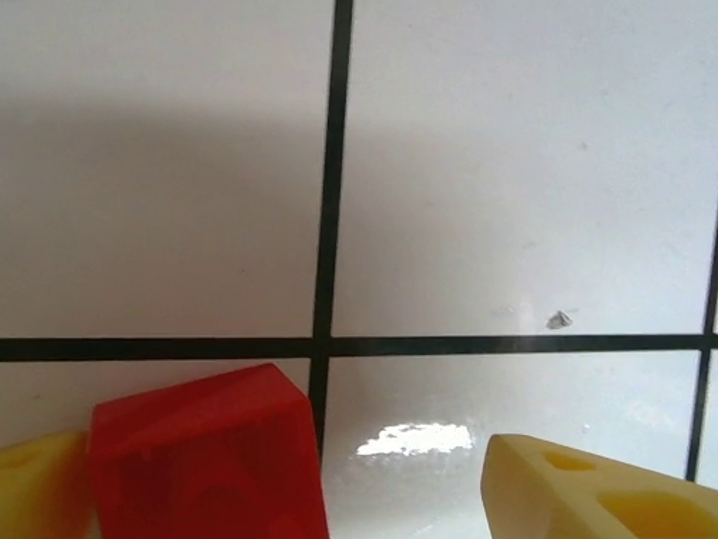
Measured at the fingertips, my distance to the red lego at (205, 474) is 2 centimetres.
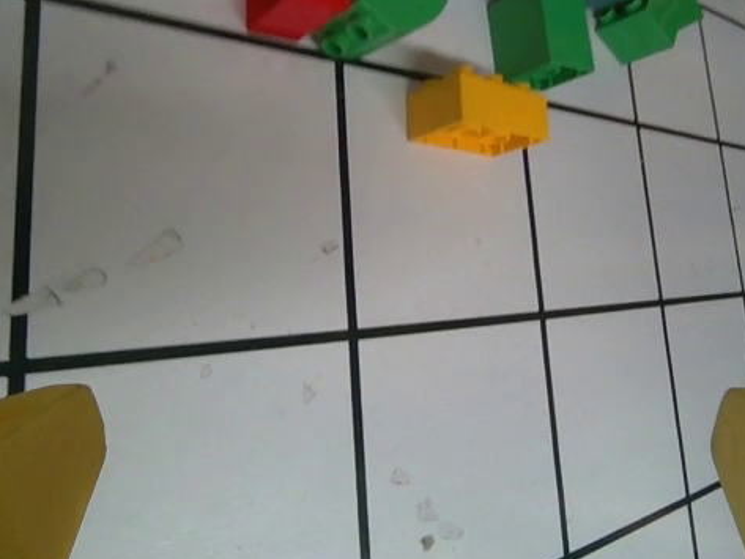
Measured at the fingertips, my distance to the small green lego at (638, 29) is 29 centimetres.
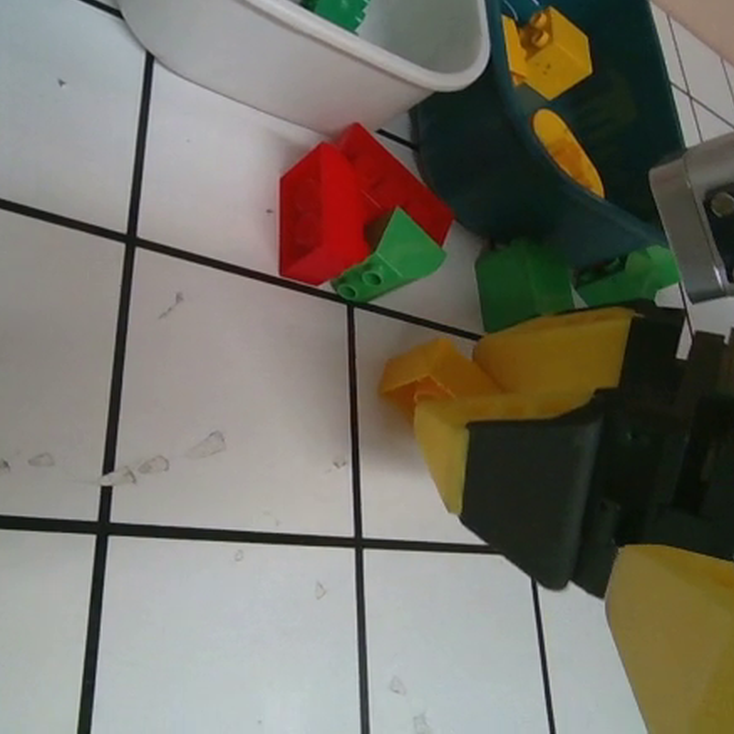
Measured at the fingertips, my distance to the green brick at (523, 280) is 26 centimetres.
